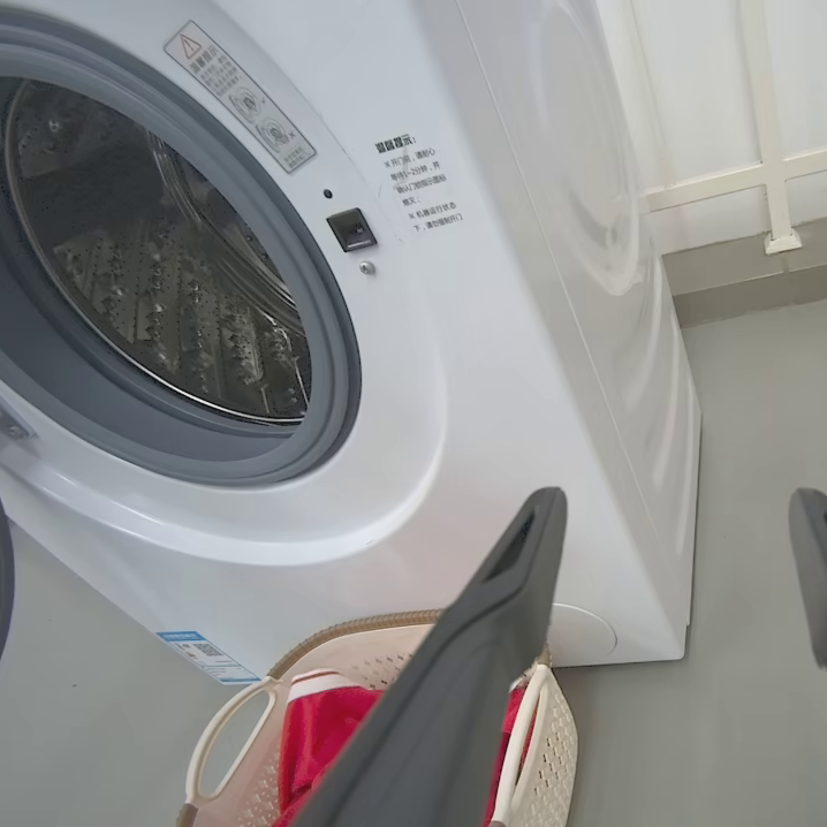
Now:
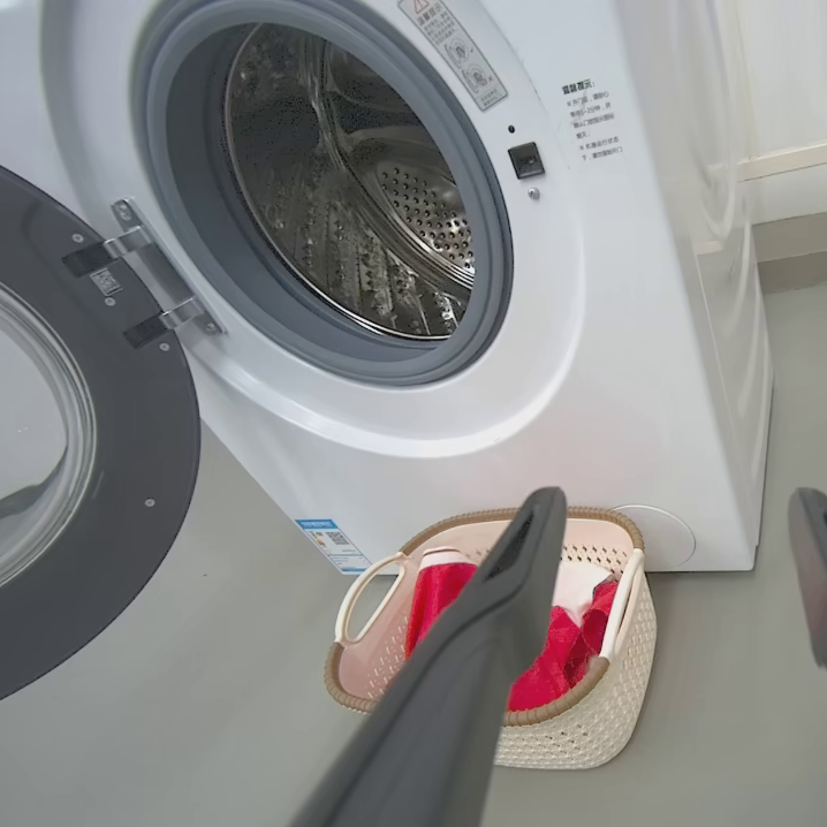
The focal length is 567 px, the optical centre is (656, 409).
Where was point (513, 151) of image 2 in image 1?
[333, 219]
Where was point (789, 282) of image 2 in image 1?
[714, 313]
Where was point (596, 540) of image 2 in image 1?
hidden
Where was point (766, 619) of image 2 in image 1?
[697, 717]
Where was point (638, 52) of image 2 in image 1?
[470, 98]
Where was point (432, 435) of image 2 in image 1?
[296, 537]
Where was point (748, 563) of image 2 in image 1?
[676, 651]
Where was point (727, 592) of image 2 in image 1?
[655, 682]
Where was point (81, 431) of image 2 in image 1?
out of view
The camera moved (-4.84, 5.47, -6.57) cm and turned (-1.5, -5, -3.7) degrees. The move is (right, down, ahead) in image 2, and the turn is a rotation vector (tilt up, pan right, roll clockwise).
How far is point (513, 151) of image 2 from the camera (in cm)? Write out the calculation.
In image 1: (333, 219)
Lens distortion: small
With the camera's turn undone = (333, 219) rotated by (1.5, 5, 3.7) degrees = (406, 193)
Shift in x = 406 - 513 = -107 px
Pixels from centre = 406 - 656 = -250 px
Depth = (focal length × move right - pixels from centre × move ahead) / shift = (567 × (-4.84) - (-250) × (-6.57)) / (-107) = (-2744.28 - 1642.5) / (-107) = -4386.78 / (-107) = 41.0 cm
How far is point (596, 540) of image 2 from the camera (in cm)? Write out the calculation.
In image 1: hidden, so can't triangulate
Depth by eye ≈ 59.0 cm
